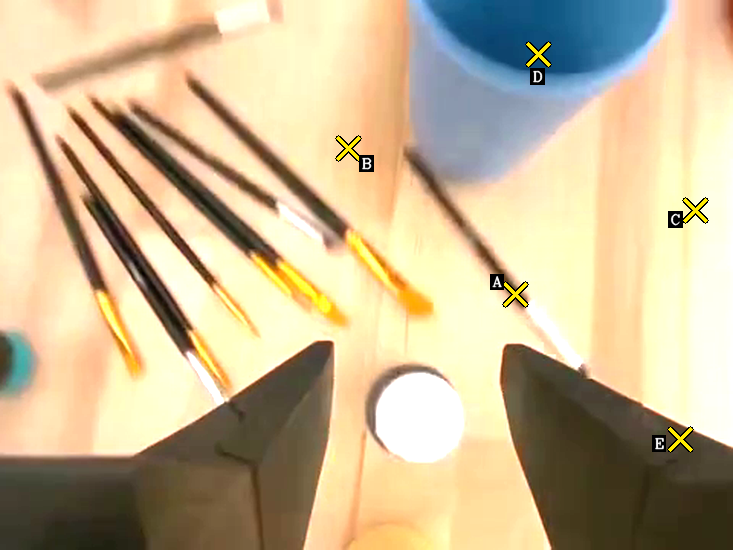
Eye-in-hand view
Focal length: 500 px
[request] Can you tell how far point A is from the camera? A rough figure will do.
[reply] Approx. 254 millimetres.
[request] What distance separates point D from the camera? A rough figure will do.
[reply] Approx. 222 millimetres.
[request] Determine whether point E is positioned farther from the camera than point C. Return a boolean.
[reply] False
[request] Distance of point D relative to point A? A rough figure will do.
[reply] Approx. 115 millimetres.
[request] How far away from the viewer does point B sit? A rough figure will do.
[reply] Approx. 273 millimetres.
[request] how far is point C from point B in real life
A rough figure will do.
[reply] Approx. 194 millimetres.
